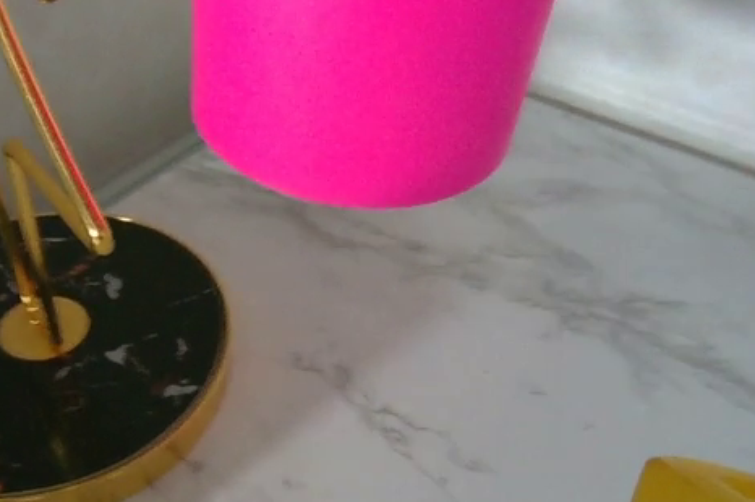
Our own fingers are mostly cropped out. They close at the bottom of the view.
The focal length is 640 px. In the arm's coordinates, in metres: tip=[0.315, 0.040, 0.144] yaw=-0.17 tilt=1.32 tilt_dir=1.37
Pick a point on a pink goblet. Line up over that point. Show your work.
Pink goblet: pixel (373, 49)
Where the gripper would land: below the image
Error right in the image ≈ 0.009 m
Error up in the image ≈ 0.078 m
Image right, in the arm's axes = (cos(yaw), sin(yaw)) = (cos(-0.17), sin(-0.17)) = (0.986, -0.169)
Image up, in the arm's axes = (-sin(yaw), cos(yaw)) = (0.169, 0.986)
Move = error right * image right + error up * image up = 0.009 * (0.986, -0.169) + 0.078 * (0.169, 0.986) = (0.022, 0.075) m
New position = tip + move = (0.315, 0.040) + (0.022, 0.075) = (0.337, 0.115) m
Length of the move = sqrt(0.022^2 + 0.075^2) = 0.078 m
Already lined up (within 0.02 m)? 0.078 >= 0.02, so no
